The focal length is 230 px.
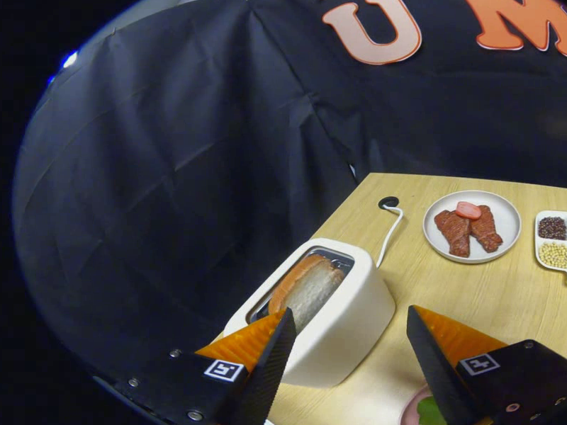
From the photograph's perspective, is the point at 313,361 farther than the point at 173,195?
No

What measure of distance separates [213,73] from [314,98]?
444 mm

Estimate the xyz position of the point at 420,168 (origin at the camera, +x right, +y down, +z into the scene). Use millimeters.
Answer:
(493, -192, 734)

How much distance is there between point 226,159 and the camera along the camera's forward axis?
2.746 ft

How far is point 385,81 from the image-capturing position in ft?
1.89

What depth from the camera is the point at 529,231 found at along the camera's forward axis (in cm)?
24.9

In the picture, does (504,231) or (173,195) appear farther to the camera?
(173,195)

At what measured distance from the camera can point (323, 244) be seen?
308mm

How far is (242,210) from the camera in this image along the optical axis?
899mm

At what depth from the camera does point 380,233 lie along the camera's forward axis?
19.44 inches

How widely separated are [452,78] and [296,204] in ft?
2.64

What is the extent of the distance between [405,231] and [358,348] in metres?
0.31

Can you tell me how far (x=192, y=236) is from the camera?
801 mm

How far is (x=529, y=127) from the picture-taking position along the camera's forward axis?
28.4cm

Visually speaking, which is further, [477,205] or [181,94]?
[181,94]

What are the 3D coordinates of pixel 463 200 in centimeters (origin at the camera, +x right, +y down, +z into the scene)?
(39.2, -3.3, 40.4)

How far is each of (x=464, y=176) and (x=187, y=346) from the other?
1302 millimetres

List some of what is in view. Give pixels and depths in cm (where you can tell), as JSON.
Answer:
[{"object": "white toaster", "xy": [342, 314], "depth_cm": 21.2}, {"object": "wooden table", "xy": [526, 299], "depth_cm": 17.7}, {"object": "white cord", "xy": [390, 233]}, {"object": "white plate", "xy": [503, 225], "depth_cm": 29.6}, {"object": "pink plate", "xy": [415, 423]}]
